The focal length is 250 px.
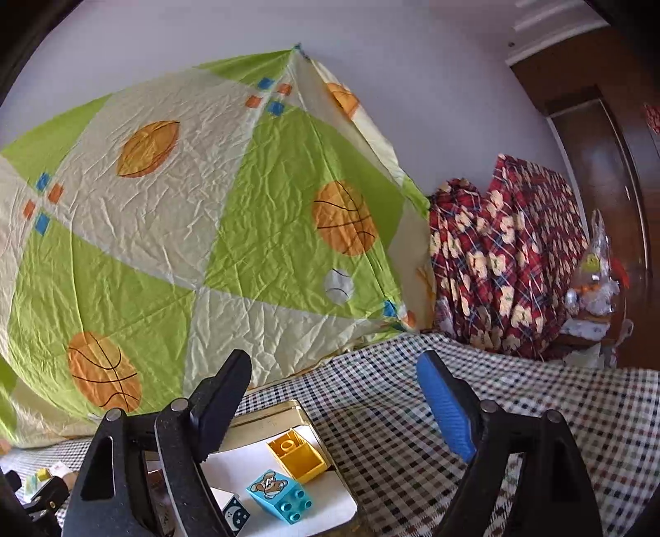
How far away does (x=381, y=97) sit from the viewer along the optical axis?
579mm

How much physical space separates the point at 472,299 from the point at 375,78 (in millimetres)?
690

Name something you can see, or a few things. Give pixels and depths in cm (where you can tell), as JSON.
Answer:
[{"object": "red floral cloth", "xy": [503, 256], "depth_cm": 54.2}, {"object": "blue bear brick", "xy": [279, 496], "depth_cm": 13.7}, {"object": "yellow brick", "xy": [297, 455], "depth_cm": 18.0}, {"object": "dark star block", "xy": [236, 512]}]

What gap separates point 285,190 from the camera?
0.453 metres

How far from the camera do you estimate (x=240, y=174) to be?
41.7cm

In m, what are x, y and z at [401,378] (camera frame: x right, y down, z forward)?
(0.102, 0.139, 0.347)

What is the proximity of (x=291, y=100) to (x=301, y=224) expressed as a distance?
313mm

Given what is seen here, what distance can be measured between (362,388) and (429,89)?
3.171ft

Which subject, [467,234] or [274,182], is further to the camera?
[467,234]

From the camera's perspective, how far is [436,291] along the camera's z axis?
0.620 metres

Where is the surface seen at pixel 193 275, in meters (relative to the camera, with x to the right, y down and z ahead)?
(-0.229, -0.014, 0.373)

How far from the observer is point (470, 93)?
0.767 meters

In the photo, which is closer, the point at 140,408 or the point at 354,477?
the point at 354,477

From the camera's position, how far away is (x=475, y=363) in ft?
1.016

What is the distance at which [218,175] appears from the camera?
39.9cm

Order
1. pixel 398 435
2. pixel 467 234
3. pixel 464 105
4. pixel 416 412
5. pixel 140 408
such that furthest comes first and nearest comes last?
pixel 464 105, pixel 467 234, pixel 140 408, pixel 416 412, pixel 398 435

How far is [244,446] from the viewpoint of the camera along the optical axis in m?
0.253

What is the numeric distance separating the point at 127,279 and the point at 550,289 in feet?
3.082
